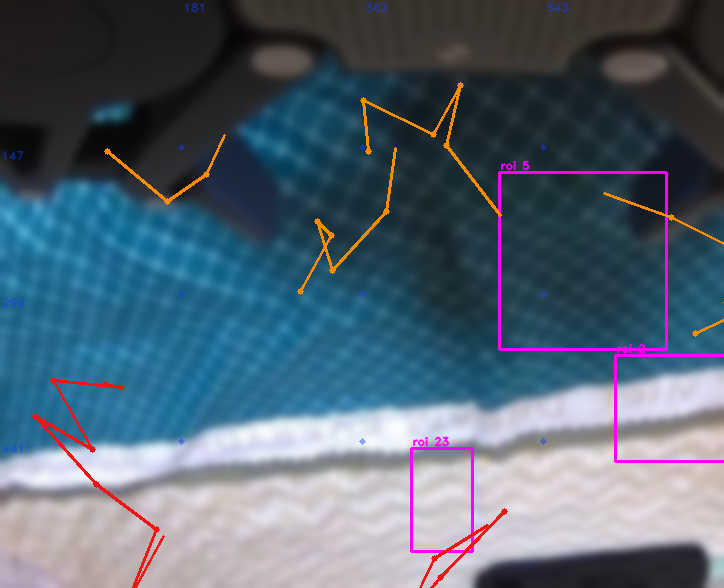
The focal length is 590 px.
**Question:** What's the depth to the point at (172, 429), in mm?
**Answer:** 338

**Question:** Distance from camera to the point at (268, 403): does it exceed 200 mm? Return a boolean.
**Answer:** True

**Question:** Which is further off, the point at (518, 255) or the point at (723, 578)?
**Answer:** point at (723, 578)

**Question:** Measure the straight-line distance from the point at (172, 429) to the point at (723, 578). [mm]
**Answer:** 593

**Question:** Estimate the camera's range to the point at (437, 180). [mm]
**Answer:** 204

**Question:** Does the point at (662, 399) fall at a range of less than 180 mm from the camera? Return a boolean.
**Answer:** False

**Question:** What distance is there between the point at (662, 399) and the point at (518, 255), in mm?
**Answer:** 148

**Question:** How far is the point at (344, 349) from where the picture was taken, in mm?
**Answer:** 286

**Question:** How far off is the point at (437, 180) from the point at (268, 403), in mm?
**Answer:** 174

